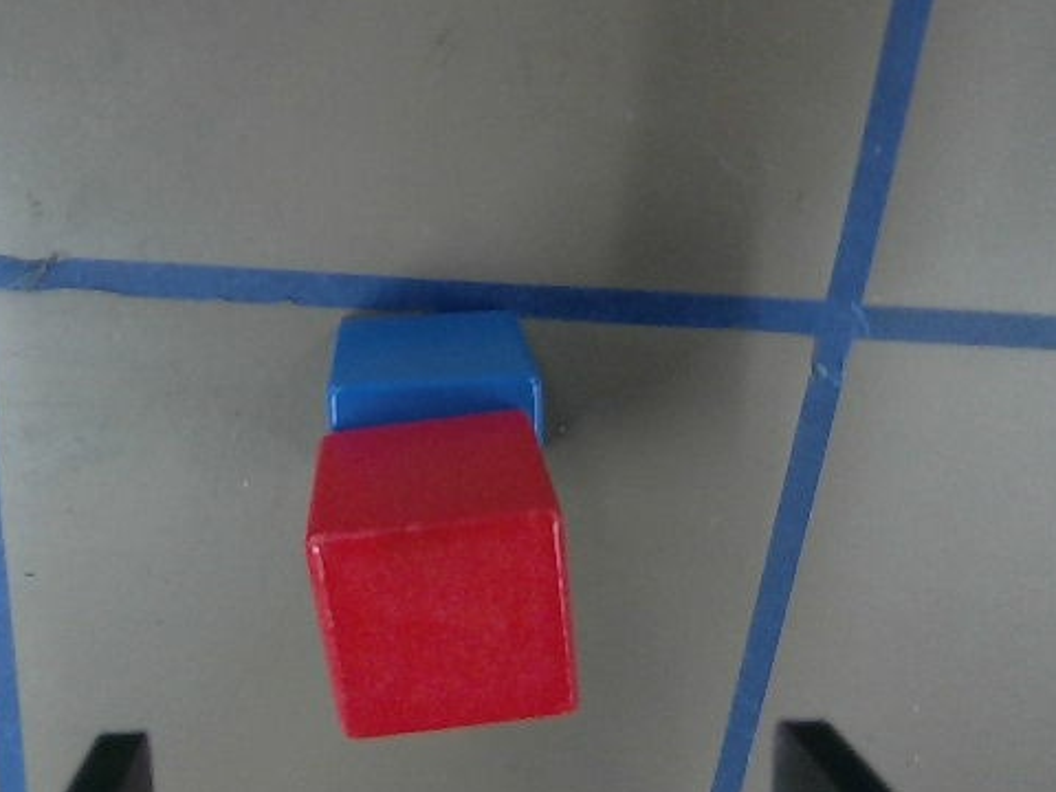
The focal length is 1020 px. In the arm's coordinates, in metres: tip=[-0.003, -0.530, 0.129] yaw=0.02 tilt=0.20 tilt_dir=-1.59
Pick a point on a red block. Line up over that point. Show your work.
Red block: pixel (436, 551)
Where the gripper would land: (442, 612)
Gap right in the picture ≈ -0.001 m
Gap up in the picture ≈ 0.014 m
Picture right, in the arm's axes = (cos(yaw), sin(yaw)) = (cos(0.02), sin(0.02)) = (1.000, 0.020)
Picture up, in the arm's axes = (-sin(yaw), cos(yaw)) = (-0.020, 1.000)
Move = gap right · picture right + gap up · picture up = -0.001 · (1.000, 0.020) + 0.014 · (-0.020, 1.000) = (-0.001, 0.014) m
Goal = tip + move = (-0.003, -0.530) + (-0.001, 0.014) = (-0.004, -0.516) m
Length of the move = √((-0.001)² + 0.014²) = 0.014 m
Lined up to begin with (within 0.02 m)? 0.014 < 0.02, so yes
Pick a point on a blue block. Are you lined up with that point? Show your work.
Blue block: pixel (423, 368)
Where the gripper would land: (442, 612)
Gap right in the picture ≈ -0.001 m
Gap up in the picture ≈ 0.035 m
Picture right, in the arm's axes = (cos(yaw), sin(yaw)) = (cos(0.02), sin(0.02)) = (1.000, 0.020)
Picture up, in the arm's axes = (-sin(yaw), cos(yaw)) = (-0.020, 1.000)
Move = gap right · picture right + gap up · picture up = -0.001 · (1.000, 0.020) + 0.035 · (-0.020, 1.000) = (-0.002, 0.035) m
Goal = tip + move = (-0.003, -0.530) + (-0.002, 0.035) = (-0.005, -0.495) m
Length of the move = √((-0.002)² + 0.035²) = 0.035 m
Lined up (within 0.02 m)? 0.035 ≥ 0.02, so no
